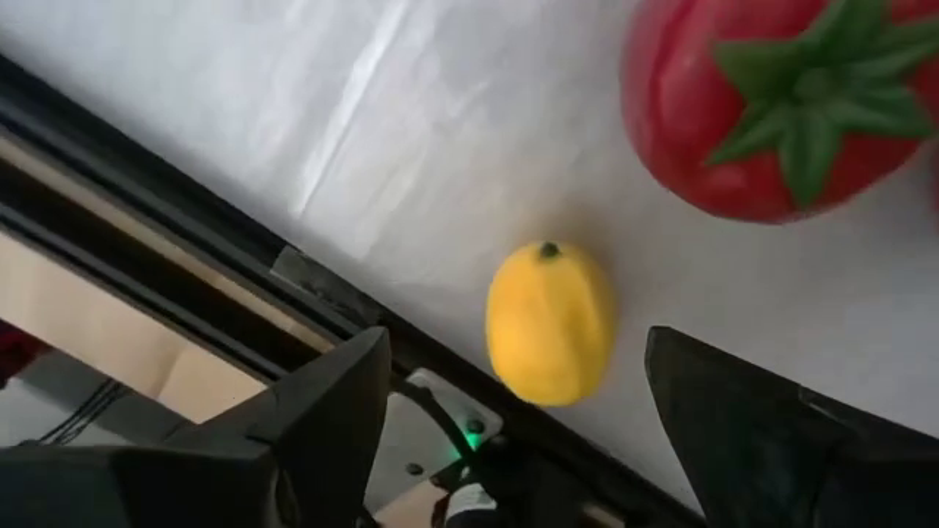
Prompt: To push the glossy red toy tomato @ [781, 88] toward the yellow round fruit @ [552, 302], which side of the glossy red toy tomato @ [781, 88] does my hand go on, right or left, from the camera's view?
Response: right

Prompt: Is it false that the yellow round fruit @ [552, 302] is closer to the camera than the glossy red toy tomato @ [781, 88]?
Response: yes

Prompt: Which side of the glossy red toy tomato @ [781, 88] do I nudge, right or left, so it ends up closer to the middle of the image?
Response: right

